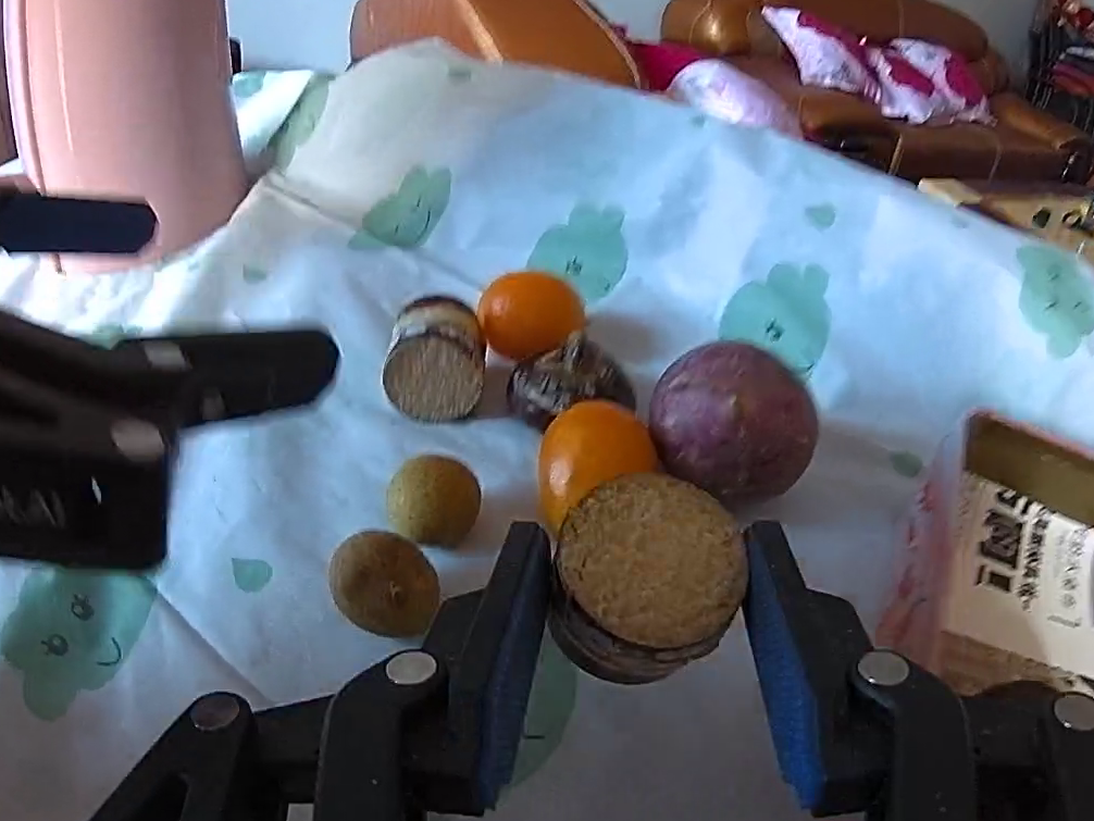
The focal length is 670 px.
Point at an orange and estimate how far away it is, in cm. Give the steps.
Position in the image: (598, 442)
Opposite edges: (538, 484), (641, 423)
Span in the image = sqrt((641 - 538)^2 + (484 - 423)^2) = 120 px
True span: about 3.3 cm
Distance = focal length * true span / span in the image = 670 * 3.3 / 120 = 18.4 cm
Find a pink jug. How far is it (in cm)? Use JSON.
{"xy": [127, 63], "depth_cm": 22.4}
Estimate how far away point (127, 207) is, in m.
0.15
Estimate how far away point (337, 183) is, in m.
0.33
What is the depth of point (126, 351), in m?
0.09
